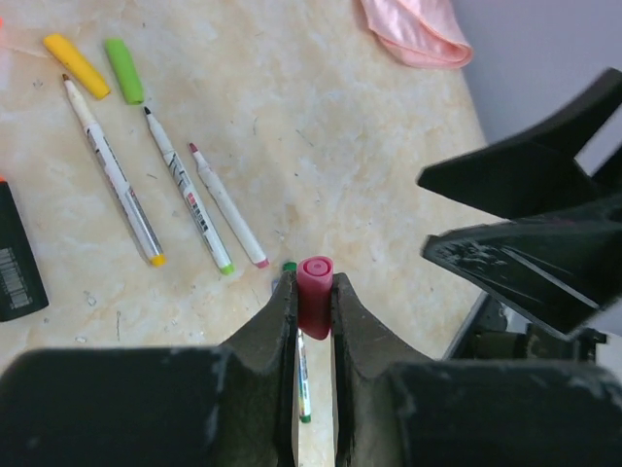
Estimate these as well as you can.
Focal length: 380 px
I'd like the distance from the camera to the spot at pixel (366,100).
It's about 43.4 centimetres away.
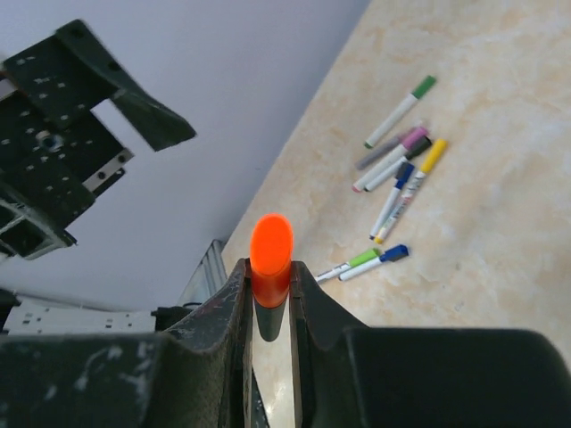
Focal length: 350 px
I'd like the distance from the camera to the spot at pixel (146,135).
It's about 25.6 centimetres away.
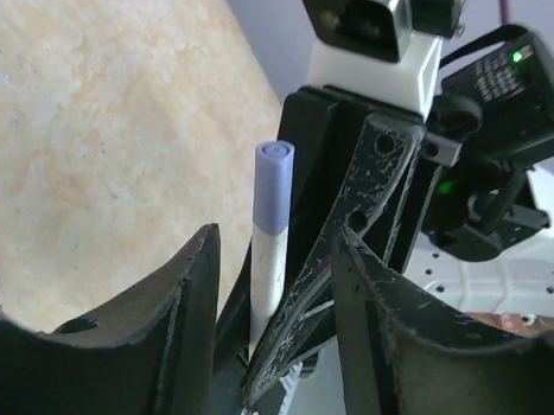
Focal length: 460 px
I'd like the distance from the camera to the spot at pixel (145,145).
It's about 44.6 centimetres away.
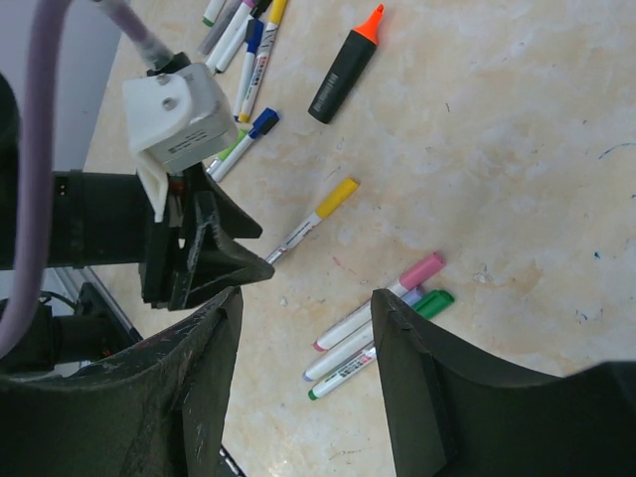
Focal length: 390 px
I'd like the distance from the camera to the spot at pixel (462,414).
It's about 6.3 centimetres away.
